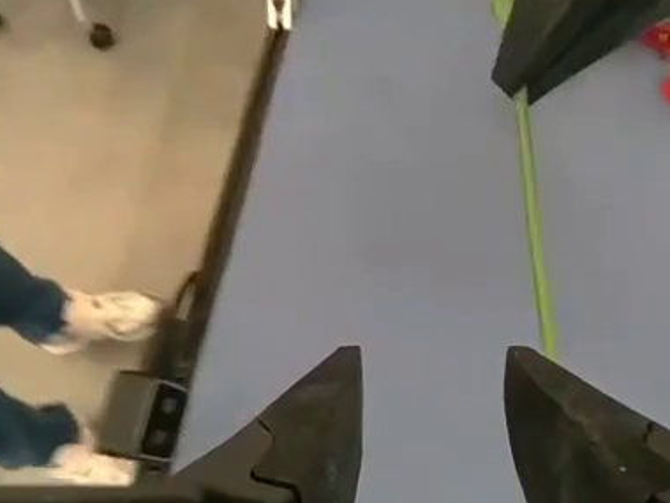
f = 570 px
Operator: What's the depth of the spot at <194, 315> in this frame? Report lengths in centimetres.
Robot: 38.0
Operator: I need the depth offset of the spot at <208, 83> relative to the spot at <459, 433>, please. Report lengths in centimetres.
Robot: 116.4
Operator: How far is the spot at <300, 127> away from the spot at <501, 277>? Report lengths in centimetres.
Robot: 18.5
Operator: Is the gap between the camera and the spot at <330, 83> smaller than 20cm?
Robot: No
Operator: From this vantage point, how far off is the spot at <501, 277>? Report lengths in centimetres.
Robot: 35.7
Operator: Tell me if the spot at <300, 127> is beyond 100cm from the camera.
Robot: No
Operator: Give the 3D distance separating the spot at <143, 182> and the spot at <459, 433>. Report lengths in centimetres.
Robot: 123.1
